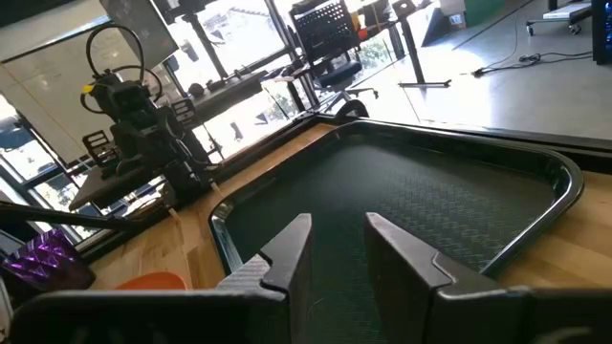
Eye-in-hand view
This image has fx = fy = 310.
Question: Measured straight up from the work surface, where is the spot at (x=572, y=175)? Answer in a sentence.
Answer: Its height is 0.8in.

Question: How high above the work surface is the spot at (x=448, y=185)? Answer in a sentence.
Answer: It's 0.0in up.

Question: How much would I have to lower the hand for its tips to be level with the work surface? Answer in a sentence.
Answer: I'd estimate 7.2in.

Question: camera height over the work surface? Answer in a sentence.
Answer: The camera is at 9.8in.

